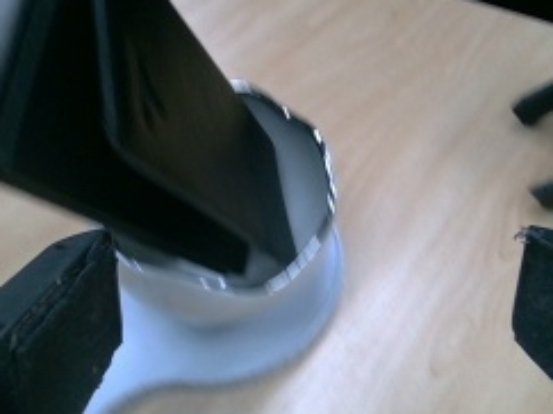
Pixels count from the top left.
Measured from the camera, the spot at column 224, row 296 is 23.2 centimeters away.
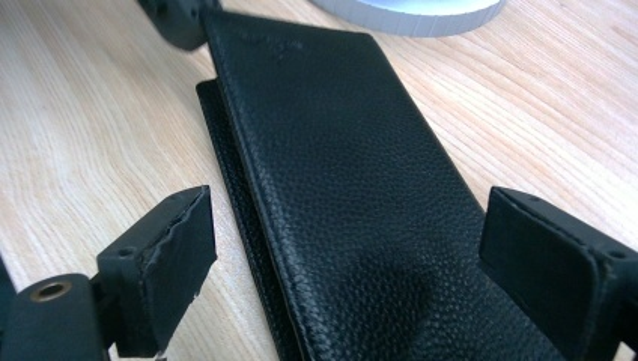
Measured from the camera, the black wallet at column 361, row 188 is 10.0 centimeters away.
